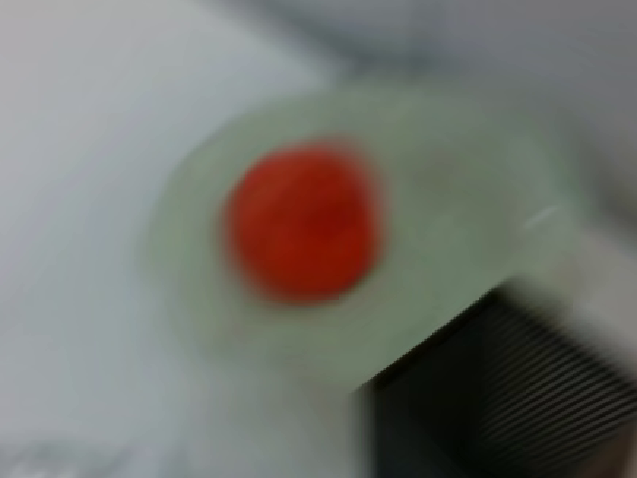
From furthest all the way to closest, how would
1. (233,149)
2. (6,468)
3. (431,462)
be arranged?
(233,149) > (6,468) > (431,462)

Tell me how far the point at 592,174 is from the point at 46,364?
0.313 metres

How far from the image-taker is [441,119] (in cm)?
52.5

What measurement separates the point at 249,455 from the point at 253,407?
2.6 centimetres

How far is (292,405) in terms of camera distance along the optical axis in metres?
0.420

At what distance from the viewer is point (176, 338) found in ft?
1.501

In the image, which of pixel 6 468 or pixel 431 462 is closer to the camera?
pixel 431 462

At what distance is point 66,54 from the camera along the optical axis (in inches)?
25.99

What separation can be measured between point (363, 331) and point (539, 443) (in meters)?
0.126

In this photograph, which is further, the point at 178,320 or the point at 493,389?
the point at 178,320

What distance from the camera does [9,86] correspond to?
639 millimetres

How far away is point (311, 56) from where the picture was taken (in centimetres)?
64.2

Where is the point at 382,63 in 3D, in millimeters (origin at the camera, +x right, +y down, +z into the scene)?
(45, -123, 628)

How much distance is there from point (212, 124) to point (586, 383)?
346 millimetres

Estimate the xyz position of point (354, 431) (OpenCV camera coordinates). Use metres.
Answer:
(0.017, 0.090, 0.407)

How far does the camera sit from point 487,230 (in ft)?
1.575

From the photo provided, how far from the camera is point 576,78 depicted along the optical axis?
503 millimetres

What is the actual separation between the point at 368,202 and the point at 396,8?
0.211 meters

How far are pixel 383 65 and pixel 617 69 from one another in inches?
7.52

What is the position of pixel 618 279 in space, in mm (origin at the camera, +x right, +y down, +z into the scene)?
(156, 21, 455)

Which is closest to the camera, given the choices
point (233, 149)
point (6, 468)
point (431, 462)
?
point (431, 462)

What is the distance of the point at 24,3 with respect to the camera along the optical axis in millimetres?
718

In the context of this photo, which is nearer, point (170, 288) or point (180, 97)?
point (170, 288)
